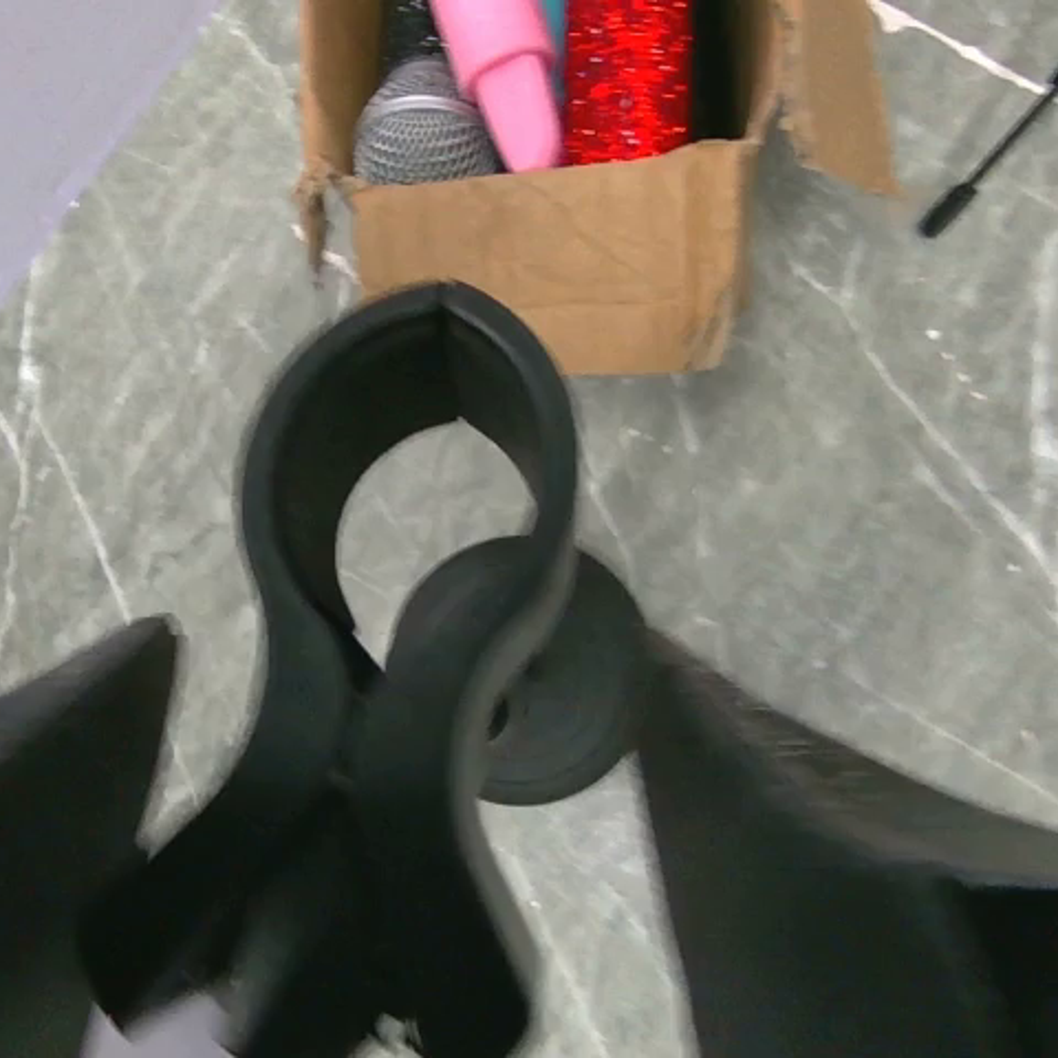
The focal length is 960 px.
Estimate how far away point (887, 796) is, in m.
0.08
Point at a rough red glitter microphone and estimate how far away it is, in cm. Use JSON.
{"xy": [638, 131], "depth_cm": 28.6}
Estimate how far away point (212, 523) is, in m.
0.46
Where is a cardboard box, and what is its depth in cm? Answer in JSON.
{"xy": [600, 243], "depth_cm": 28.5}
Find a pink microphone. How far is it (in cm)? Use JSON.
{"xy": [497, 60], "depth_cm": 29.1}
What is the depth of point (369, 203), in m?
0.30
